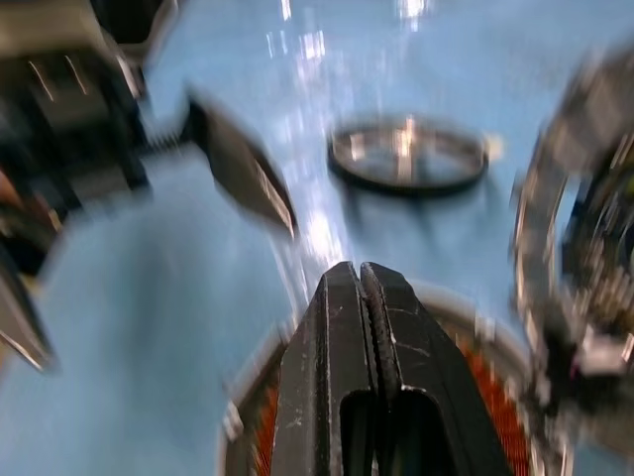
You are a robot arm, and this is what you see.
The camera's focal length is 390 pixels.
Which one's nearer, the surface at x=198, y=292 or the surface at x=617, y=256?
The surface at x=617, y=256
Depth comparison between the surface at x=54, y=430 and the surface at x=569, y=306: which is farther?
The surface at x=54, y=430
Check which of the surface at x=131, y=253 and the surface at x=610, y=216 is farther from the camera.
The surface at x=131, y=253
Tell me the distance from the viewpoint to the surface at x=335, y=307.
2.9 in
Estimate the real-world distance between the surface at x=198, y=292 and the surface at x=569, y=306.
6.1 in
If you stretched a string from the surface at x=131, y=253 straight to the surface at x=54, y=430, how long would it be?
3.9 in
